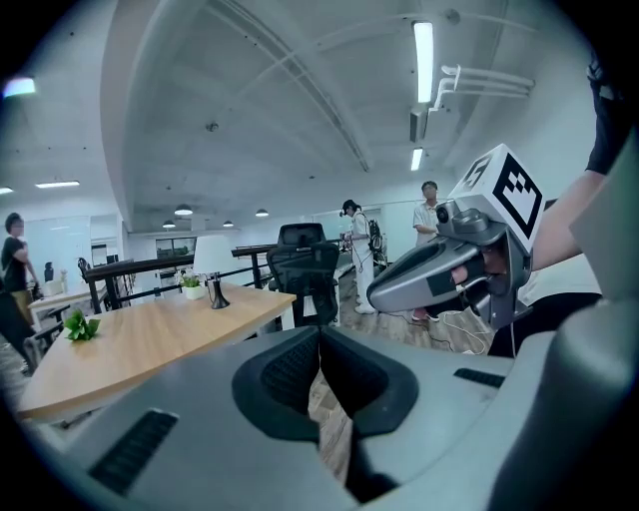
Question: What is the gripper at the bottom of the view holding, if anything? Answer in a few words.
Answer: Nothing, it's empty.

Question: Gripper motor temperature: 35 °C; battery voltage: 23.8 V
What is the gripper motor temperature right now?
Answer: The gripper motor temperature is 35 °C.

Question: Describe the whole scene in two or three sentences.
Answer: This is a wide, fisheye view of an open office-like room with a white ceiling and a wood-look floor. A wooden table with a white-shaded lamp and green plants stands on the left, with a black office chair beyond it. Several people are standing around the room, and on the right an arm reaches in beside a grey handheld device topped with a black-and-white marker cube.

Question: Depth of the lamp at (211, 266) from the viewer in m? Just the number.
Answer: 0.65

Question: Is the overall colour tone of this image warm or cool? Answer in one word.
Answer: Cool

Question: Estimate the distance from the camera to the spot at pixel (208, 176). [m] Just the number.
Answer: 4.39

